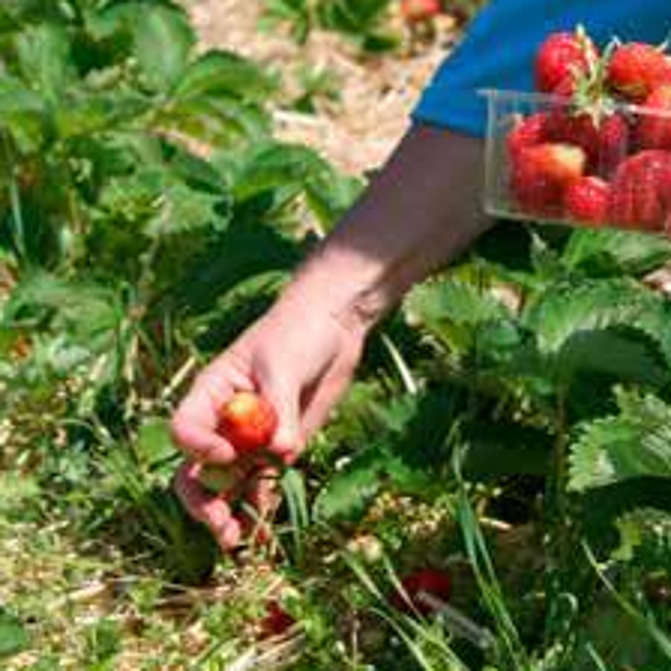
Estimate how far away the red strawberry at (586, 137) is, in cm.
217.2
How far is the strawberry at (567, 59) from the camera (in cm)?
222.9
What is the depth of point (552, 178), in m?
2.178
